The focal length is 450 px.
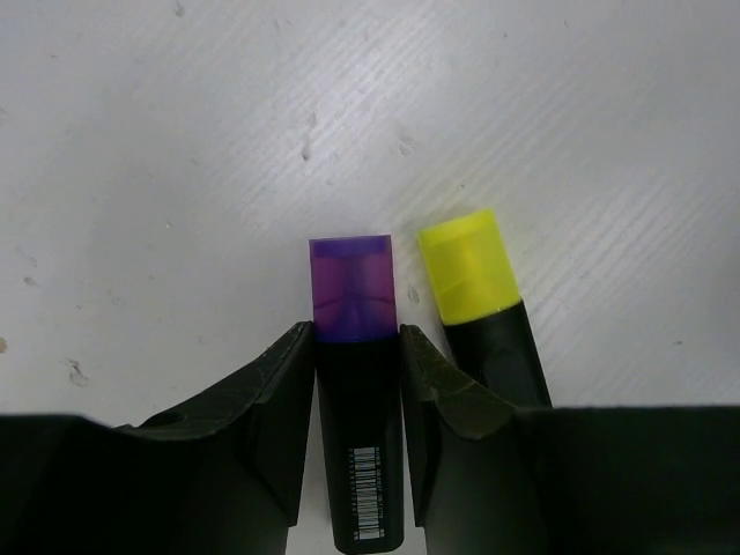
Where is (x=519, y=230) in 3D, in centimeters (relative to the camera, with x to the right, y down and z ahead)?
(5.1, -1.8, 15.7)

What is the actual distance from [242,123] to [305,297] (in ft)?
0.21

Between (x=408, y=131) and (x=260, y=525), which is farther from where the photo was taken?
(x=408, y=131)

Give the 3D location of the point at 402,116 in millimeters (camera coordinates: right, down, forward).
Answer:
(10, -57, 153)

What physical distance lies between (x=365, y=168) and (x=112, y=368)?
0.11 meters

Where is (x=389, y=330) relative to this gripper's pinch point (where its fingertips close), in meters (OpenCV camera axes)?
(0.011, -0.002, -0.010)

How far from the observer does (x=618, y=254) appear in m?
0.16

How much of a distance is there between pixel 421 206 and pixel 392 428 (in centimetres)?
7.4

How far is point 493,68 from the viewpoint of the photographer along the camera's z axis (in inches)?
6.00

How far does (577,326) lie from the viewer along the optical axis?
16.0 cm

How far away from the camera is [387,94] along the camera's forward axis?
0.15 meters

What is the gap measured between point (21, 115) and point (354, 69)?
0.11 metres

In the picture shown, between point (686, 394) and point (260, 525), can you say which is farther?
point (686, 394)

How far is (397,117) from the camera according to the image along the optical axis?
153 mm

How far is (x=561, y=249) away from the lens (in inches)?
6.20

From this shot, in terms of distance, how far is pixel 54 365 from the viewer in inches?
6.15

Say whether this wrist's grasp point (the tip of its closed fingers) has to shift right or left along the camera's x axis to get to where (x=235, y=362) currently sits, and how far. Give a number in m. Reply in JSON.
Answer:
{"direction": "left", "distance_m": 0.042}

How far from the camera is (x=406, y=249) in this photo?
0.16 meters

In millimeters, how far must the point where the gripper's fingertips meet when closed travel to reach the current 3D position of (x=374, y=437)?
33

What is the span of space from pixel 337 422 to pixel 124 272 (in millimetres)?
89

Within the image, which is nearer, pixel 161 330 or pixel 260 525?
pixel 260 525

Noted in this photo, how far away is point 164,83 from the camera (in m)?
0.15

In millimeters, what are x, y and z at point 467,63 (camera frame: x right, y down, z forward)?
(32, -75, 152)

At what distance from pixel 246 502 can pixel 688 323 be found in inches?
6.31

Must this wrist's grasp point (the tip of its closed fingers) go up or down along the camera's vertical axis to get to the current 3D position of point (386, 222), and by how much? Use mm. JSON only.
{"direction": "up", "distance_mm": 37}
